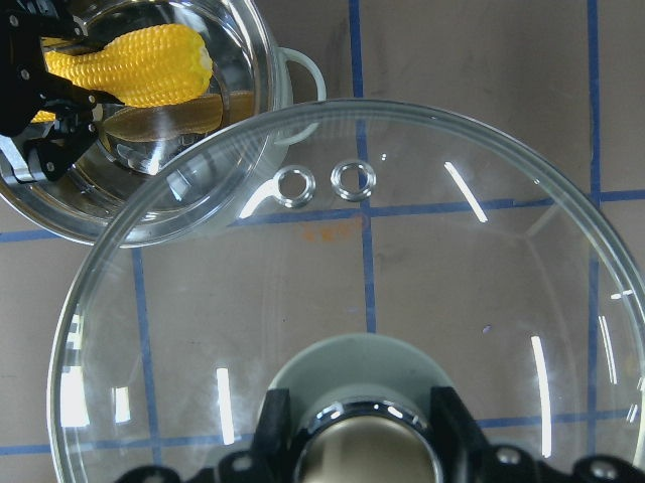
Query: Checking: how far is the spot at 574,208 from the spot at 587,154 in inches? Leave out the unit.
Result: 12.8
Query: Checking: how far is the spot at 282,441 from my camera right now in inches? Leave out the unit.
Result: 5.0
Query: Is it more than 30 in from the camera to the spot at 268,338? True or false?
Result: false
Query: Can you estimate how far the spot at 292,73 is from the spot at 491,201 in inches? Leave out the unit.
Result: 9.2
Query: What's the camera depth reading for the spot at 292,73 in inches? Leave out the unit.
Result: 18.2
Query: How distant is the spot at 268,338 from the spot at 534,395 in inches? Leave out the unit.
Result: 10.5
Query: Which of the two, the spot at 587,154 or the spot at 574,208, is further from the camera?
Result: spot at 587,154
